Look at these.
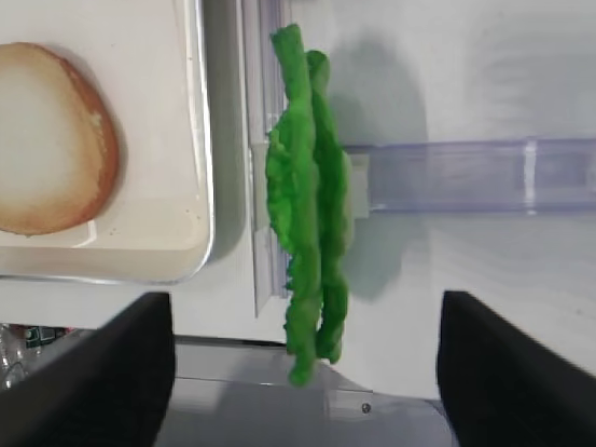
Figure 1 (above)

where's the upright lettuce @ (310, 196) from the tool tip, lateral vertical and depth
The end effector reaches the upright lettuce @ (310, 196) with its fingertips after moving 2 mm to the right, 23 mm up and 25 mm forward.
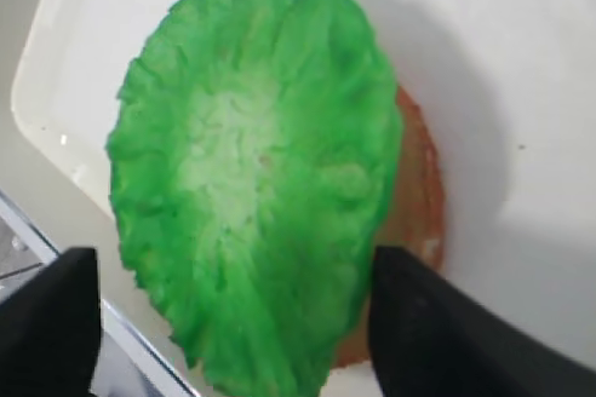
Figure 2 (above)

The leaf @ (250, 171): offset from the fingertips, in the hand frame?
In the tool frame, the leaf @ (250, 171) is offset from the fingertips by 4 mm to the right, 19 mm up and 15 mm forward.
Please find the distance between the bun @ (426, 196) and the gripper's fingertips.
From the fingertips, the distance to the bun @ (426, 196) comes to 65 mm.
